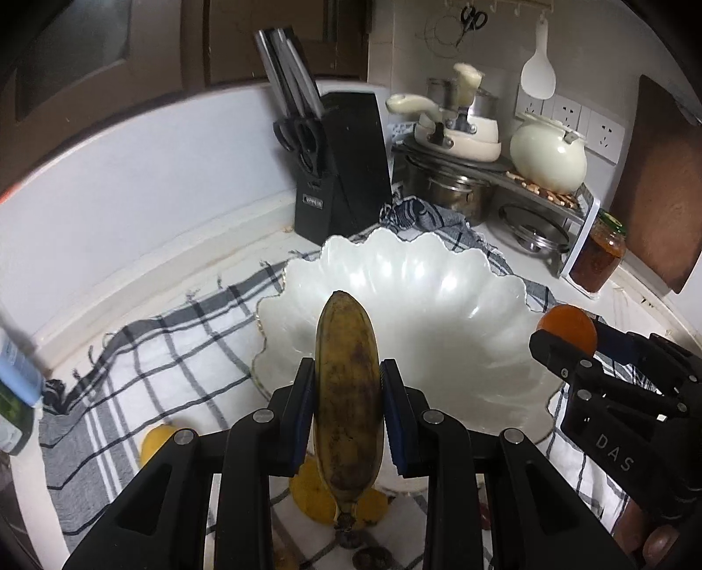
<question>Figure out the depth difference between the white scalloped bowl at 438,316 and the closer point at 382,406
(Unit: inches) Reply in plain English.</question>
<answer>About 8.4 in.</answer>
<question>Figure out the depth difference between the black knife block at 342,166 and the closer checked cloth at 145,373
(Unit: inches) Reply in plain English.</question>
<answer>About 3.7 in.</answer>
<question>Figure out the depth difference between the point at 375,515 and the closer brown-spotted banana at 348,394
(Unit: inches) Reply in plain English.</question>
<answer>About 1.8 in.</answer>
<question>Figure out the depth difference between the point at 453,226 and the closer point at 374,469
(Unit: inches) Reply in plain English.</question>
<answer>About 14.2 in.</answer>
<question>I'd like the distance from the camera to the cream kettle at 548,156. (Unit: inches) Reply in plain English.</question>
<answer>Its depth is about 12.2 in.</answer>
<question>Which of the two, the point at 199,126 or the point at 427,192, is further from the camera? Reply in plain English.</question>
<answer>The more distant is the point at 427,192.</answer>
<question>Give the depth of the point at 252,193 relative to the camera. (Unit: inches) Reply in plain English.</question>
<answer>The camera is 15.3 in from the point at 252,193.</answer>
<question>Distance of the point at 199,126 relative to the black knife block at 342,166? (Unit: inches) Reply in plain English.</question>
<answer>Roughly 8.1 in in a straight line.</answer>
